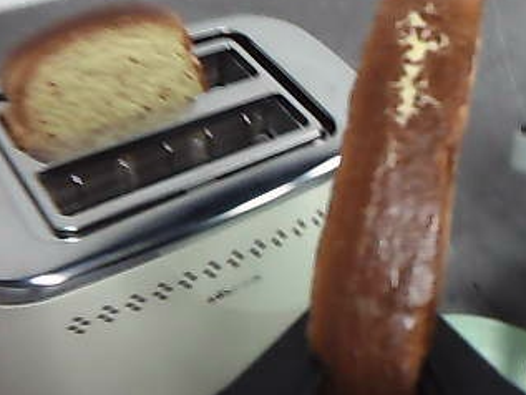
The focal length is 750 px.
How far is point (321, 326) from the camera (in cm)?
10.0
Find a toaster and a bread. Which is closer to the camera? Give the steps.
Toaster: at (112, 281), depth ≈ 35.0 cm
Bread: at (384, 243), depth ≈ 9.5 cm
Compare the depths: 9.5 < 35.0
Closer to the camera: bread
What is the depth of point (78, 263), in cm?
34.2
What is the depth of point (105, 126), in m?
0.412
